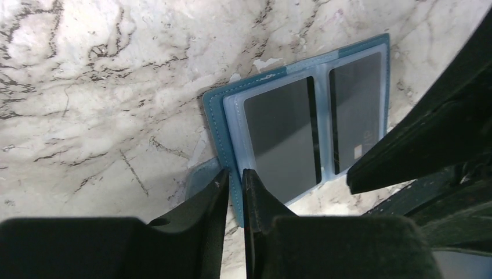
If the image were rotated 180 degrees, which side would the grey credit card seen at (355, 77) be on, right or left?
Left
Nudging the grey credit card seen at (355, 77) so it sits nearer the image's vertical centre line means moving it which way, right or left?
Left
